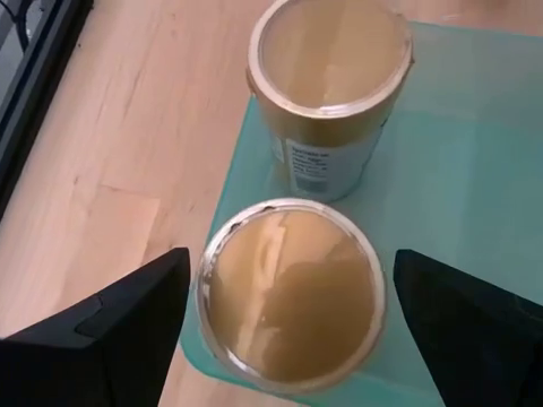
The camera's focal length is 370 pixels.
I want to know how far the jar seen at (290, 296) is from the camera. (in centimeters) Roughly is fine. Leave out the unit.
11
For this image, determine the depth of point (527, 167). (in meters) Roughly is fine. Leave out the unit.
0.22
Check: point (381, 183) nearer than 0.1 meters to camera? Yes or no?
No.
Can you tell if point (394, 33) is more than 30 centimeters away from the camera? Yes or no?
No.
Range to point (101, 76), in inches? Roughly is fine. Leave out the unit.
11
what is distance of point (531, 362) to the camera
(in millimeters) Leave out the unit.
62
